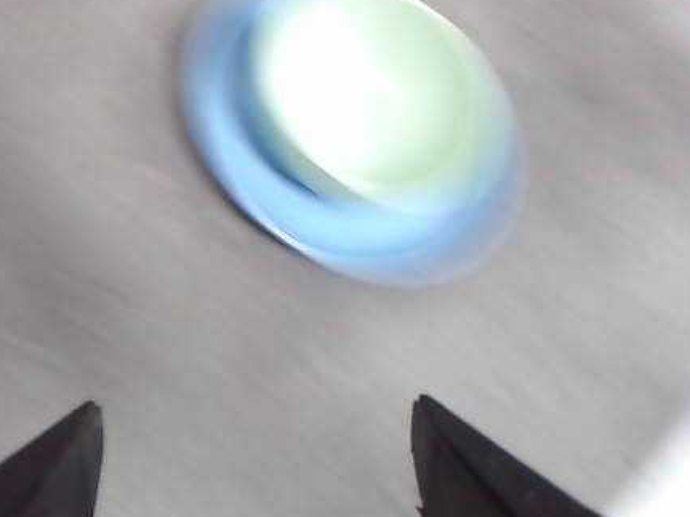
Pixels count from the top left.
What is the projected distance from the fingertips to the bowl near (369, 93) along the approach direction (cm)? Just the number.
35.3

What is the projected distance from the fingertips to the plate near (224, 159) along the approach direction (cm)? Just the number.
27.4

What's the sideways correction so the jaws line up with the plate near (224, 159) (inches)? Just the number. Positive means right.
-0.8

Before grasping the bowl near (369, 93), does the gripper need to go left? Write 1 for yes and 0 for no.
0

